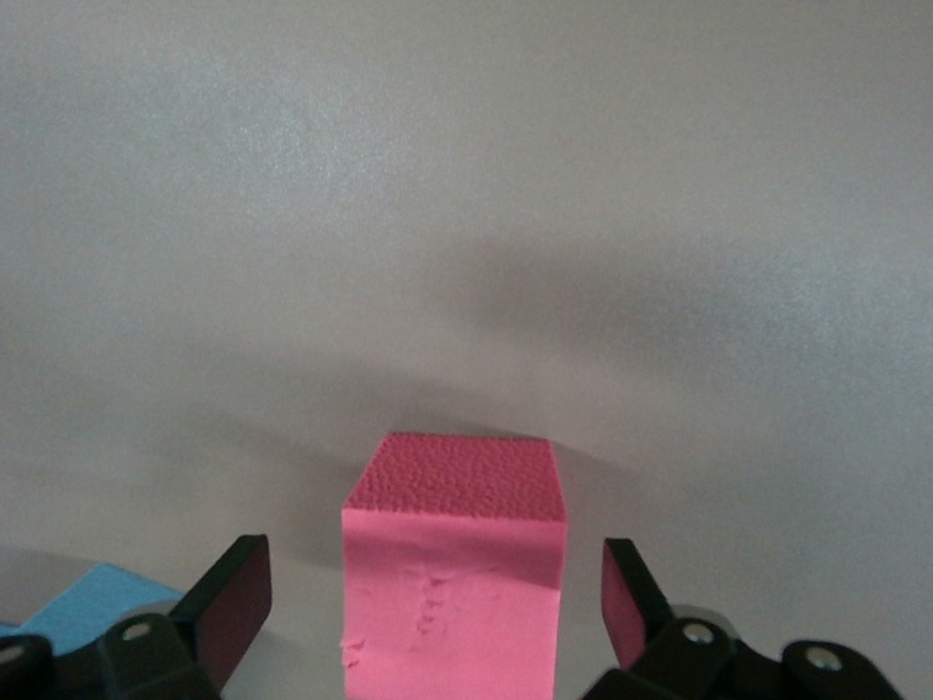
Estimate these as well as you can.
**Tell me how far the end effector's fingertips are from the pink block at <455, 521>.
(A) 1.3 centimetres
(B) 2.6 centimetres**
(B)

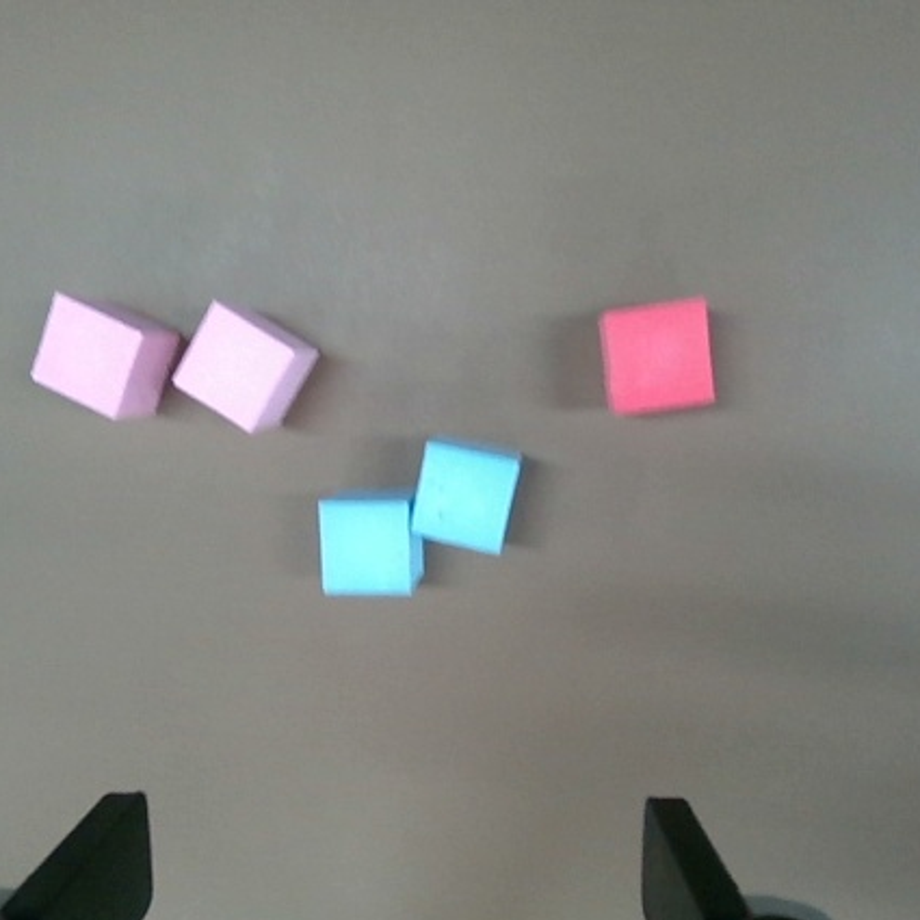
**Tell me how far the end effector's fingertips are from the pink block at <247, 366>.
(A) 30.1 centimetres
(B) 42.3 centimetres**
(B)

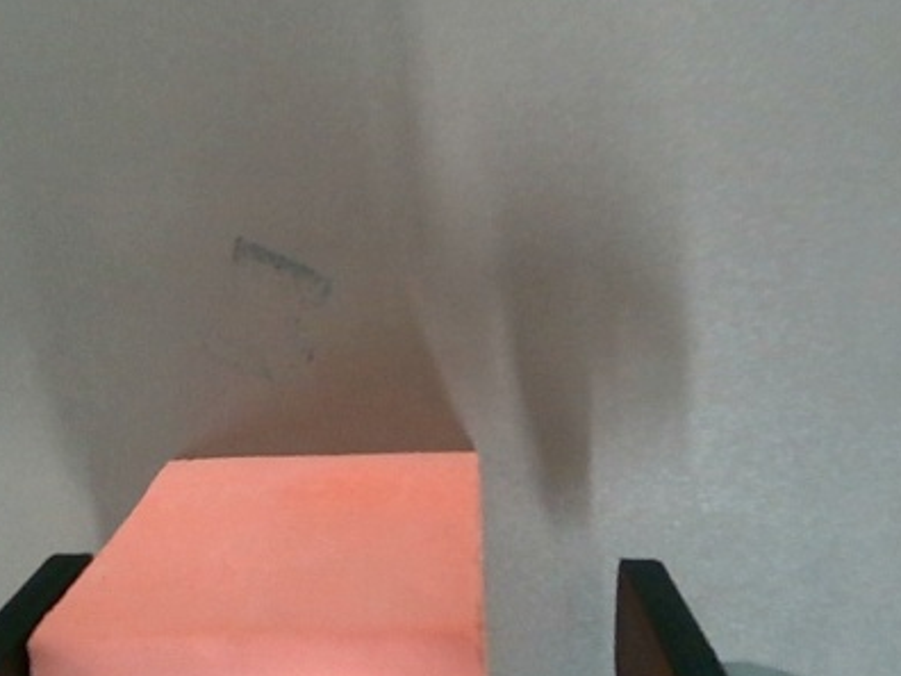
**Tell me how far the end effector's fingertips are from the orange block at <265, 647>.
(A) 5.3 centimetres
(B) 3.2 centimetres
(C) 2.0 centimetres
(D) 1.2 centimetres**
(A)

